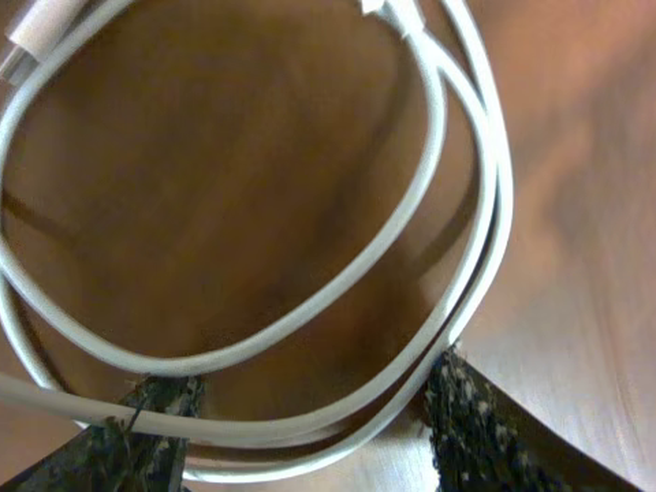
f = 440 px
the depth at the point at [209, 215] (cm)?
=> 9.4 cm
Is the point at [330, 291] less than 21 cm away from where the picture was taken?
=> yes
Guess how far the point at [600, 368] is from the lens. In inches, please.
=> 4.0 in
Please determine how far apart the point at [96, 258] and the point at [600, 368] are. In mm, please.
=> 114 mm
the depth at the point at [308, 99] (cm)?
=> 9.2 cm
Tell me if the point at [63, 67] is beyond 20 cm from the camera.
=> no
